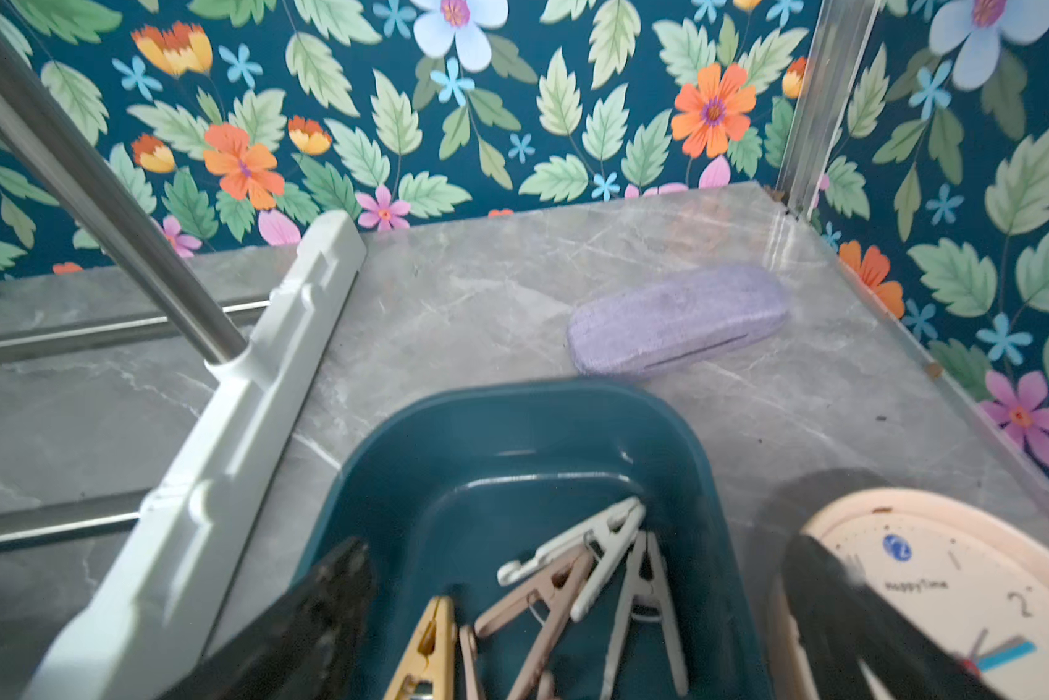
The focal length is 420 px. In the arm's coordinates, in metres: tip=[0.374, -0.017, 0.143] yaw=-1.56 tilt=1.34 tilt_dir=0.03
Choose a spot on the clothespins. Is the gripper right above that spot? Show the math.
Clothespins: at (572, 598)
Spot straight below the gripper: (596, 688)
Gap right in the picture ~ -0.008 m
Gap up in the picture ~ 0.028 m
Picture right, in the arm's axes = (cos(yaw), sin(yaw)) = (cos(-1.56), sin(-1.56)) = (0.011, -1.000)
Picture up, in the arm's axes = (-sin(yaw), cos(yaw)) = (1.000, 0.011)
Move = gap right * picture right + gap up * picture up = -0.008 * (0.011, -1.000) + 0.028 * (1.000, 0.011) = (0.028, 0.008) m
Goal = tip + move = (0.374, -0.017) + (0.028, 0.008) = (0.402, -0.009) m
Length of the move = sqrt(0.028**2 + 0.008**2) = 0.029 m
Lined up (within 0.02 m)? 0.029 >= 0.02, so no
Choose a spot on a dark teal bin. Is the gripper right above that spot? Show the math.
Dark teal bin: at (508, 449)
Spot straight below the gripper: (596, 688)
Gap right in the picture ~ -0.041 m
Gap up in the picture ~ 0.090 m
Picture right, in the arm's axes = (cos(yaw), sin(yaw)) = (cos(-1.56), sin(-1.56)) = (0.011, -1.000)
Picture up, in the arm's axes = (-sin(yaw), cos(yaw)) = (1.000, 0.011)
Move = gap right * picture right + gap up * picture up = -0.041 * (0.011, -1.000) + 0.090 * (1.000, 0.011) = (0.090, 0.042) m
Goal = tip + move = (0.374, -0.017) + (0.090, 0.042) = (0.464, 0.025) m
Length of the move = sqrt(0.090**2 + 0.042**2) = 0.099 m
Lined up (within 0.02 m)? 0.099 >= 0.02, so no
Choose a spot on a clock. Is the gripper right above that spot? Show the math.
Clock: at (957, 578)
Spot straight below the gripper: (596, 688)
Gap right in the picture ~ 0.144 m
Gap up in the picture ~ 0.026 m
Picture right, in the arm's axes = (cos(yaw), sin(yaw)) = (cos(-1.56), sin(-1.56)) = (0.011, -1.000)
Picture up, in the arm's axes = (-sin(yaw), cos(yaw)) = (1.000, 0.011)
Move = gap right * picture right + gap up * picture up = 0.144 * (0.011, -1.000) + 0.026 * (1.000, 0.011) = (0.028, -0.144) m
Goal = tip + move = (0.374, -0.017) + (0.028, -0.144) = (0.402, -0.161) m
Length of the move = sqrt(0.028**2 + (-0.144)**2) = 0.147 m
Lined up (within 0.02 m)? 0.147 >= 0.02, so no
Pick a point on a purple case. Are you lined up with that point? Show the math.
Purple case: at (674, 321)
Spot straight below the gripper: (596, 688)
Gap right in the picture ~ 0.062 m
Gap up in the picture ~ 0.170 m
Picture right, in the arm's axes = (cos(yaw), sin(yaw)) = (cos(-1.56), sin(-1.56)) = (0.011, -1.000)
Picture up, in the arm's axes = (-sin(yaw), cos(yaw)) = (1.000, 0.011)
Move = gap right * picture right + gap up * picture up = 0.062 * (0.011, -1.000) + 0.170 * (1.000, 0.011) = (0.171, -0.060) m
Goal = tip + move = (0.374, -0.017) + (0.171, -0.060) = (0.545, -0.077) m
Length of the move = sqrt(0.171**2 + (-0.060)**2) = 0.181 m
Lined up (within 0.02 m)? 0.181 >= 0.02, so no
